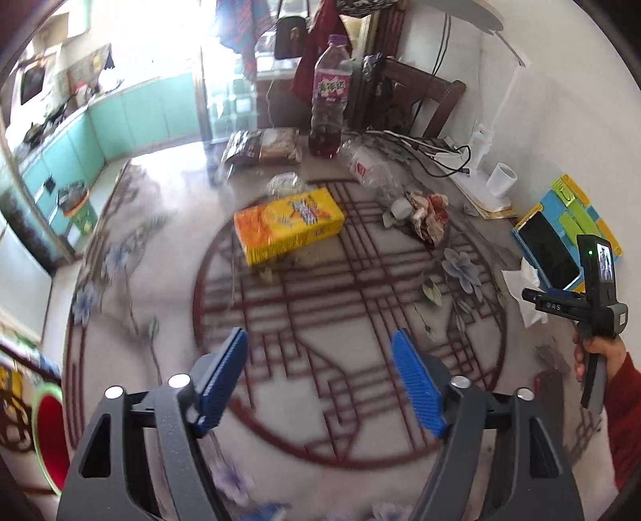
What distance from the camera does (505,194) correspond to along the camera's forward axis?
16.85 inches

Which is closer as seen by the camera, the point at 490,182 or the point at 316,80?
the point at 316,80

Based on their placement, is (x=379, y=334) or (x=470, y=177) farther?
(x=470, y=177)

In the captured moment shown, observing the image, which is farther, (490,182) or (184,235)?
(490,182)

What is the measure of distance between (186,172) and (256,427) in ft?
1.465

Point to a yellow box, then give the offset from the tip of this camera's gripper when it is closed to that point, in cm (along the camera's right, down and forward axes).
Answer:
(289, 227), offset (-3.8, -8.6, 16.0)

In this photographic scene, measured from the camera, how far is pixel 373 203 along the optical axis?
1.286ft

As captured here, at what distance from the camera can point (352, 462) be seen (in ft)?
0.602

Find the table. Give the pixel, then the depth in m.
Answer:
(160, 249), 0.299 m

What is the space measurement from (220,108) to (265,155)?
0.695 m

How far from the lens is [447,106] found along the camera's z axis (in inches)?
20.36

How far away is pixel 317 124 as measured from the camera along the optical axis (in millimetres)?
407

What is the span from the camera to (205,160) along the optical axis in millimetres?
429

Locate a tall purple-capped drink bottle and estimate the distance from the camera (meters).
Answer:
[331,96], 0.345 meters

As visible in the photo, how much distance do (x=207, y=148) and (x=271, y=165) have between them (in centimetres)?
18.2

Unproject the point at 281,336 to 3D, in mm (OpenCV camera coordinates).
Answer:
(-42, 70, 254)

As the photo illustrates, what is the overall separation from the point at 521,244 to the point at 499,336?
250 mm

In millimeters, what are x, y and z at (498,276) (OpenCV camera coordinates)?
(296, 11, 335)

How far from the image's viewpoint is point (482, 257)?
35.3cm

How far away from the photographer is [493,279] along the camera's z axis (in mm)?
329

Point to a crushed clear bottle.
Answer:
[371, 164]
